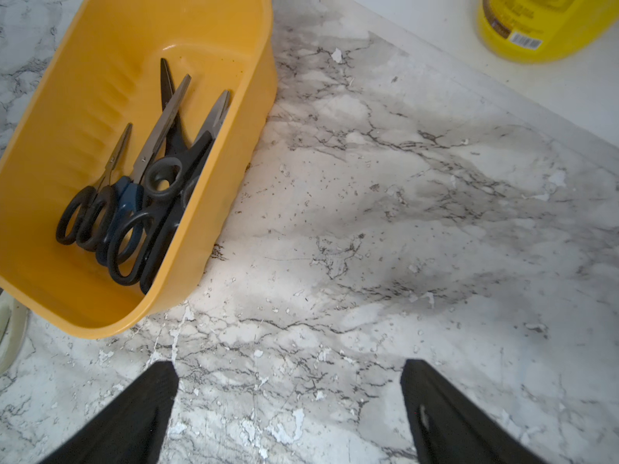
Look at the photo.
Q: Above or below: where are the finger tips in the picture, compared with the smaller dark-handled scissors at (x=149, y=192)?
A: below
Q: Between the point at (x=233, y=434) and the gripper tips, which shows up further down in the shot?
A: the point at (x=233, y=434)
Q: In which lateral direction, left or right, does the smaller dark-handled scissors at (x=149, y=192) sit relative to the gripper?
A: left
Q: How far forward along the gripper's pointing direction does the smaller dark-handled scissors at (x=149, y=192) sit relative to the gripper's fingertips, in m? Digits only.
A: 0.117
